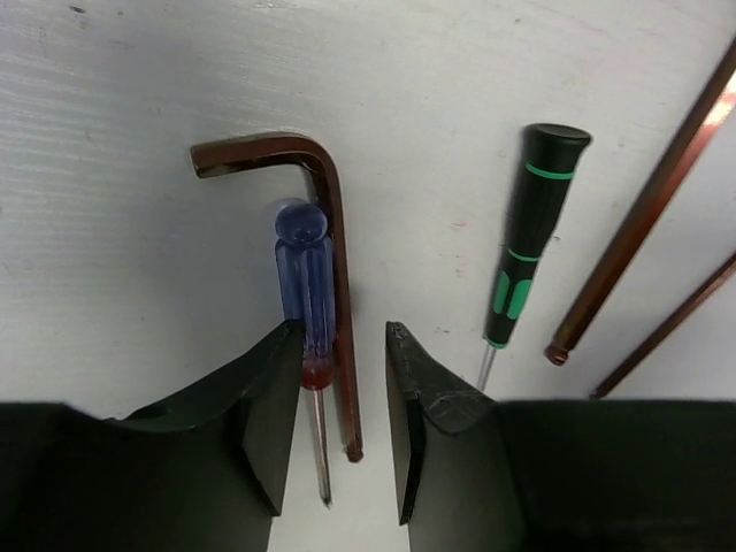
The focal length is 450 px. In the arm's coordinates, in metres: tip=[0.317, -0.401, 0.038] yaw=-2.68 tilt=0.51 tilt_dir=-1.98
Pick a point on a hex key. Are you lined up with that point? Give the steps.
Hex key: pixel (231, 155)
Going straight down, the gripper lands at: (334, 317)
Gap right in the image ≈ -0.025 m
Gap up in the image ≈ 0.057 m
Image right, in the arm's axes = (cos(yaw), sin(yaw)) = (cos(-2.68), sin(-2.68)) = (-0.895, -0.445)
Image up, in the arm's axes = (-sin(yaw), cos(yaw)) = (0.445, -0.895)
Move = gap right · image right + gap up · image up = -0.025 · (-0.895, -0.445) + 0.057 · (0.445, -0.895) = (0.048, -0.040) m
Target = tip + move = (0.317, -0.401) + (0.048, -0.040) = (0.365, -0.441) m
Length of the move = √(0.048² + (-0.040)²) = 0.062 m
Lined up (within 0.02 m)? 0.062 ≥ 0.02, so no
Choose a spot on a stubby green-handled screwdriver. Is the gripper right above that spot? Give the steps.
Stubby green-handled screwdriver: pixel (553, 146)
Going straight down, the gripper lands at: (334, 317)
Gap right in the image ≈ 0.077 m
Gap up in the image ≈ 0.051 m
Image right, in the arm's axes = (cos(yaw), sin(yaw)) = (cos(-2.68), sin(-2.68)) = (-0.895, -0.445)
Image up, in the arm's axes = (-sin(yaw), cos(yaw)) = (0.445, -0.895)
Move = gap right · image right + gap up · image up = 0.077 · (-0.895, -0.445) + 0.051 · (0.445, -0.895) = (-0.046, -0.080) m
Target = tip + move = (0.317, -0.401) + (-0.046, -0.080) = (0.271, -0.481) m
Length of the move = √((-0.046)² + (-0.080)²) = 0.092 m
Lined up (within 0.02 m)? 0.092 ≥ 0.02, so no
